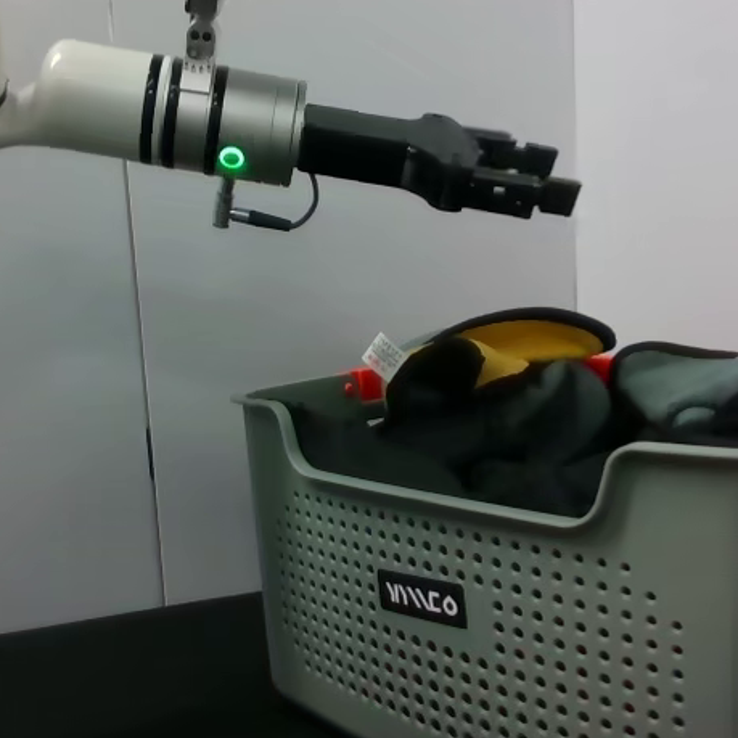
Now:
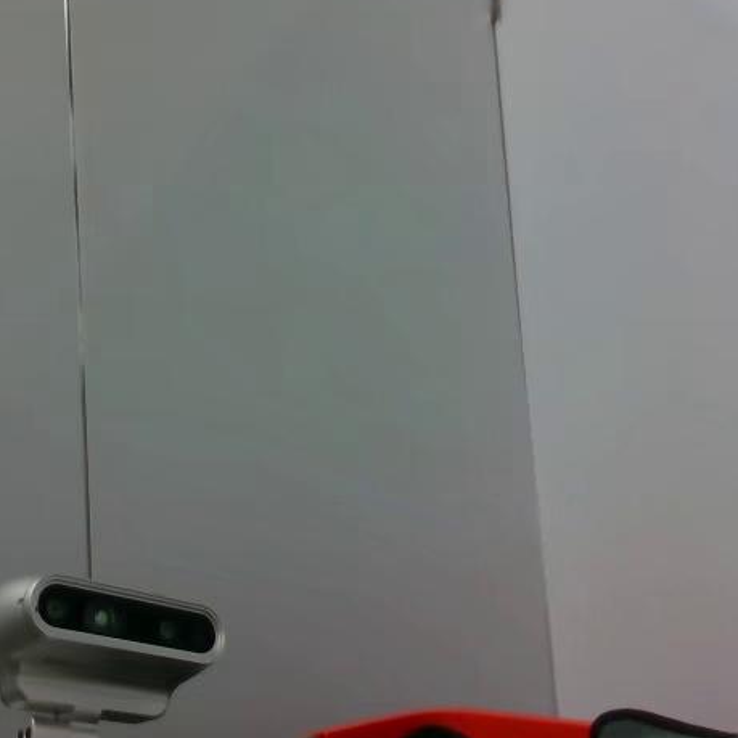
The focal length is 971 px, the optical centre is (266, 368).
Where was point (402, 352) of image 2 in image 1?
[442, 4]
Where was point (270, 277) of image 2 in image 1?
out of view
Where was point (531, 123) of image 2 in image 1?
out of view
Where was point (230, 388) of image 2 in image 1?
[262, 41]
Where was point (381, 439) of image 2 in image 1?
[416, 98]
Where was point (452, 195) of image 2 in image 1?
out of view
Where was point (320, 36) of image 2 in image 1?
out of view
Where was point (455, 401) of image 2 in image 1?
[494, 57]
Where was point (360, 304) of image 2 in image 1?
out of view
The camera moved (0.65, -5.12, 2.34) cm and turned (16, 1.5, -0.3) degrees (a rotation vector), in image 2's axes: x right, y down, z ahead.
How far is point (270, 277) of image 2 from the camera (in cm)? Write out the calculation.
In image 1: out of view, so can't triangulate
Estimated depth ≈ 81.4 cm
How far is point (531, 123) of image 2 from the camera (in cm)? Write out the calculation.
In image 1: out of view, so can't triangulate
Estimated depth ≈ 90.2 cm
